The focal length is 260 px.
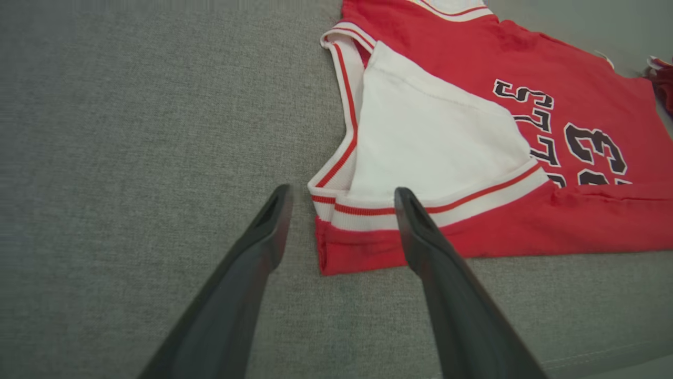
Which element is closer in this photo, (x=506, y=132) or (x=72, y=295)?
(x=72, y=295)

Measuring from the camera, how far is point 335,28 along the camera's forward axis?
185 millimetres

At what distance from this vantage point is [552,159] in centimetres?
19.1

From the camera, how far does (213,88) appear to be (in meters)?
0.149

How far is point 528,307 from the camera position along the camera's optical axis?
15.7cm

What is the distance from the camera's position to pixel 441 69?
0.196 meters

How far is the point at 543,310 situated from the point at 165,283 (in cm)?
21.8

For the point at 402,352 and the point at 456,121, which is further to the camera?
the point at 456,121

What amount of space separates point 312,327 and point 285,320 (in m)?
0.014

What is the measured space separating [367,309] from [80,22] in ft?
0.783

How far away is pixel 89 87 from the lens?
13.1 cm

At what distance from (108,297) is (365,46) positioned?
204 mm

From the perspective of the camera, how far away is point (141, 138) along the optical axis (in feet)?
0.422

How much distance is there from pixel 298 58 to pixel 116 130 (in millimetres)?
114

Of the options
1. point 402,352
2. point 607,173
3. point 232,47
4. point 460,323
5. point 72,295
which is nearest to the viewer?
point 460,323

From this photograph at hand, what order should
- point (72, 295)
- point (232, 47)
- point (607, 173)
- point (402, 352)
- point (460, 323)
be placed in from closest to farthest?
point (460, 323) < point (72, 295) < point (402, 352) < point (232, 47) < point (607, 173)

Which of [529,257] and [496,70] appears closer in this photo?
[529,257]

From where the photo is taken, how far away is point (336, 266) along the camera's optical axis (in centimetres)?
13.2

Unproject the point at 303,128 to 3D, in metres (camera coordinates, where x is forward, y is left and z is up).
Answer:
(0.154, 0.020, 0.032)

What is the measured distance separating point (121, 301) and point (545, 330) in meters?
0.236

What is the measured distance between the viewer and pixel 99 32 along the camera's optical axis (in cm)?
14.6

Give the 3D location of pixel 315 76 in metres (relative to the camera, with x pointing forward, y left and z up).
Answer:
(0.172, 0.014, 0.071)

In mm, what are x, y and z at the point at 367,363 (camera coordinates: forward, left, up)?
(128, -16, -92)
